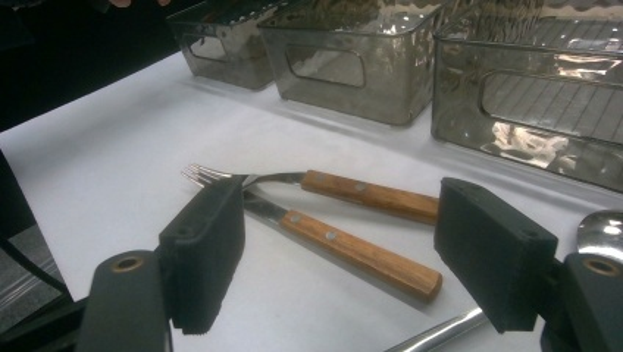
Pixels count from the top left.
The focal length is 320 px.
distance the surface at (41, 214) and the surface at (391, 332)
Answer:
roughly 12 inches
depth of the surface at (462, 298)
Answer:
roughly 6 inches
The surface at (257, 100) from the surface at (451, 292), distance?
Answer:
roughly 11 inches
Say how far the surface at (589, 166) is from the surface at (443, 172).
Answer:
roughly 3 inches
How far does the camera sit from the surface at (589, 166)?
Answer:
roughly 7 inches
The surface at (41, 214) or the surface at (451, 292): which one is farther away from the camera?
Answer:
the surface at (41, 214)
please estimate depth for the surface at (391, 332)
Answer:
roughly 6 inches
